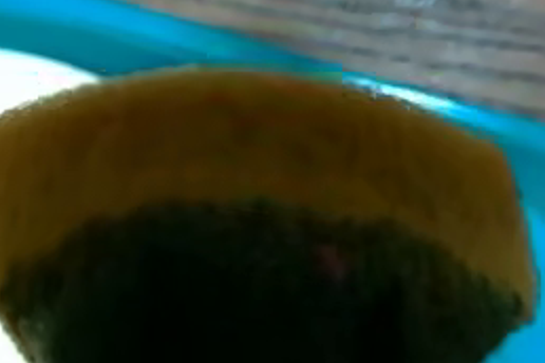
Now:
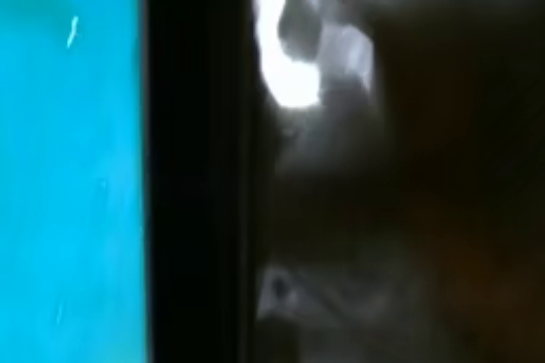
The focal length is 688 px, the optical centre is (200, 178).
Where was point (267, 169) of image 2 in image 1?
out of view
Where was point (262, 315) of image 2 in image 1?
out of view
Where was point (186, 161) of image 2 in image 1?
out of view
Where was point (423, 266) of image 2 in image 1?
out of view
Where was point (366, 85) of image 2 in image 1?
out of view
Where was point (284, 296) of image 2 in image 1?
out of view
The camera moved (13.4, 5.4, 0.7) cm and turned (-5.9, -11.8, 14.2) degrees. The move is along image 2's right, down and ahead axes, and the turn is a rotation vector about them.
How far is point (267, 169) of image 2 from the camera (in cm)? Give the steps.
Same point in image 1: out of view, so can't triangulate
Depth ≈ 12.2 cm
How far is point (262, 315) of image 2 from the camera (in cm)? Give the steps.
Same point in image 1: out of view, so can't triangulate
Depth ≈ 12.6 cm
